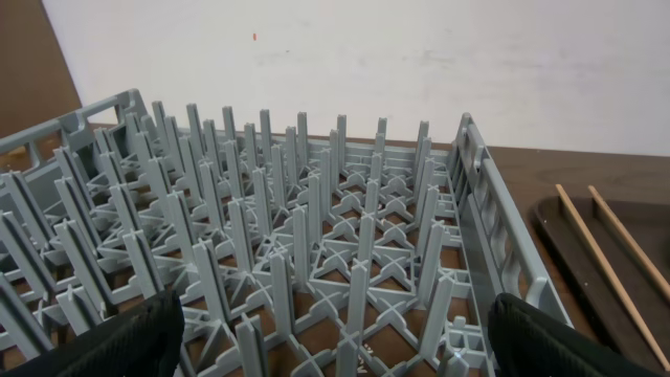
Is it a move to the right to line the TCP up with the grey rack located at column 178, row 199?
No.
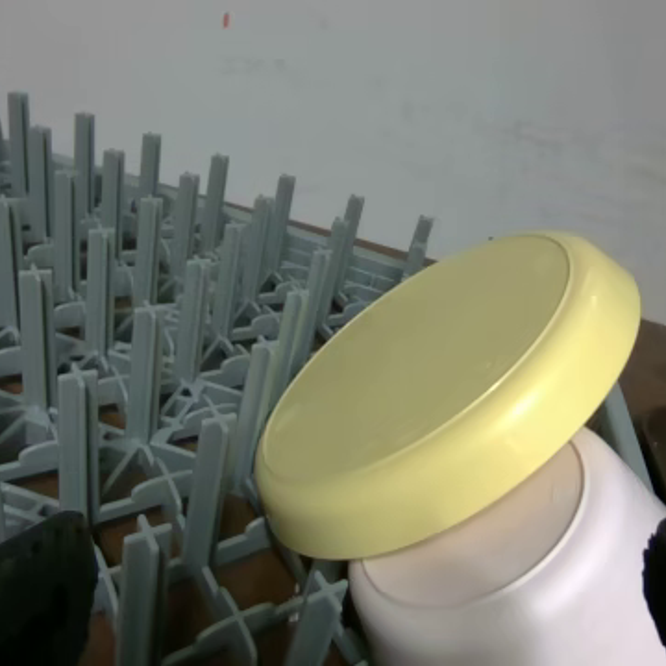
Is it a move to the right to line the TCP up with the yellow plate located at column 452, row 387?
Yes.
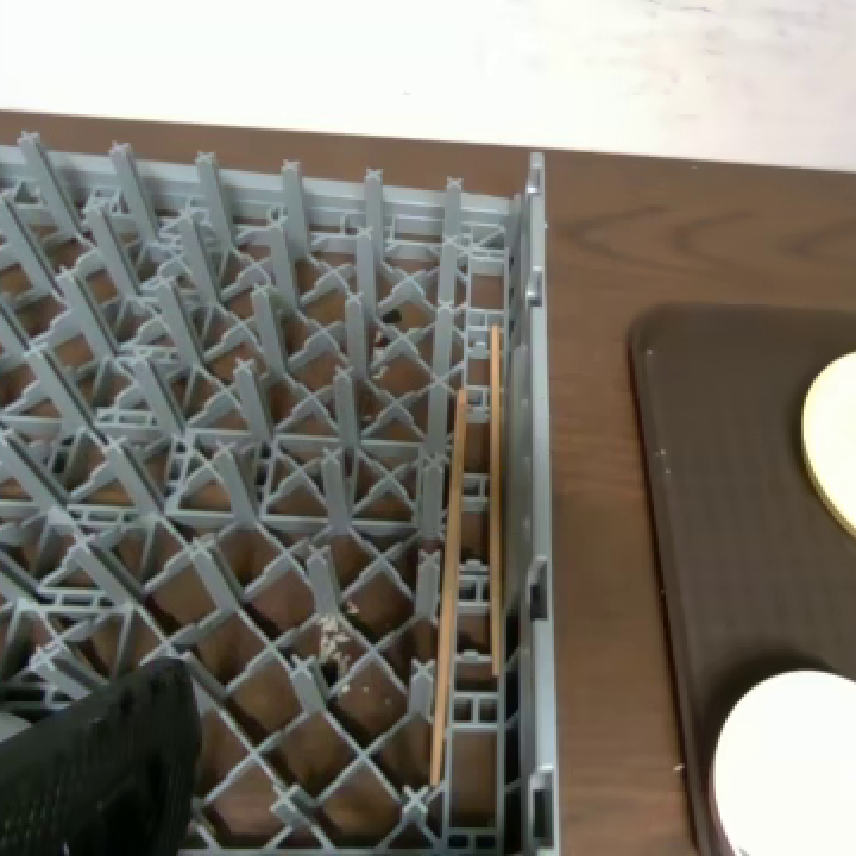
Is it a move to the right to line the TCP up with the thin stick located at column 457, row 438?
No.
